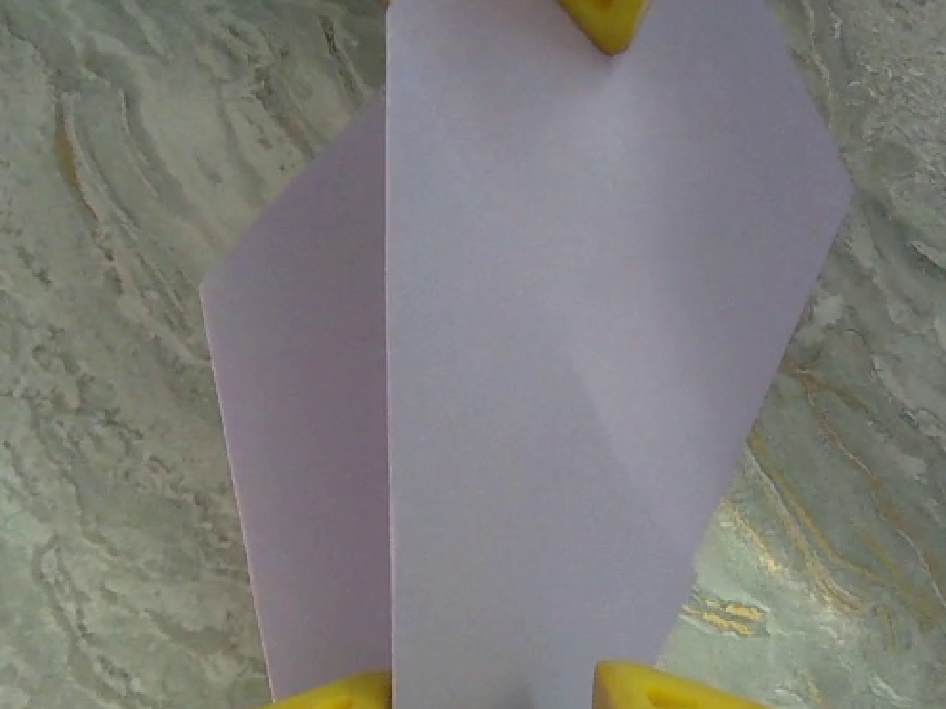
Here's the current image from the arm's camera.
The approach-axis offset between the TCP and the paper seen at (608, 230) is 4 cm.
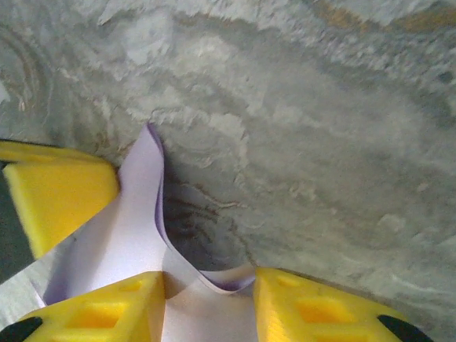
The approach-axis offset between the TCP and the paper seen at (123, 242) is 3 cm.
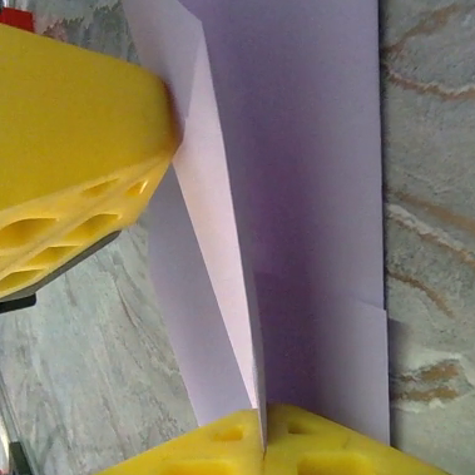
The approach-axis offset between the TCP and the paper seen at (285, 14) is 4 cm.
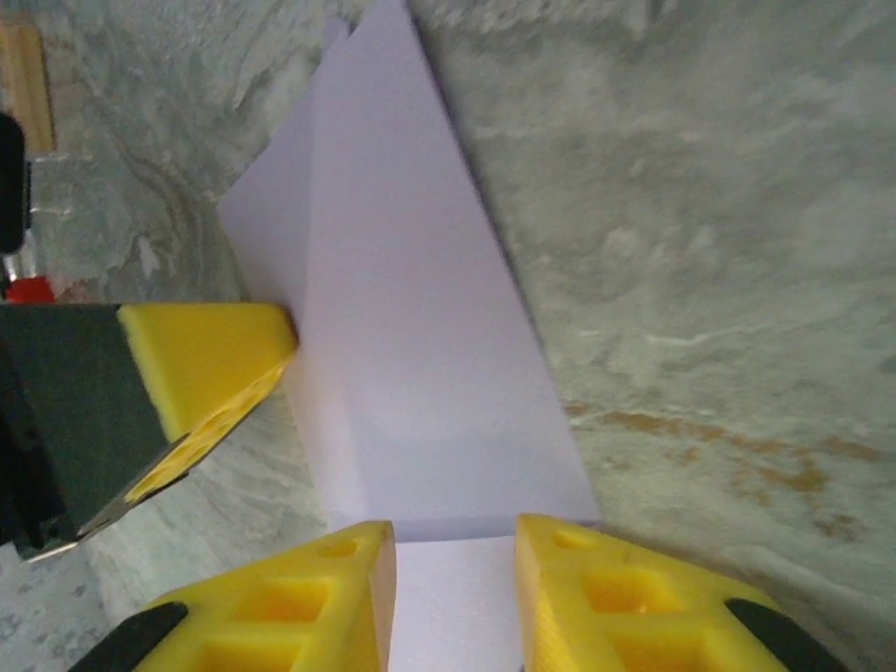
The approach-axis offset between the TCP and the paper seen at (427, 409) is 3 cm.
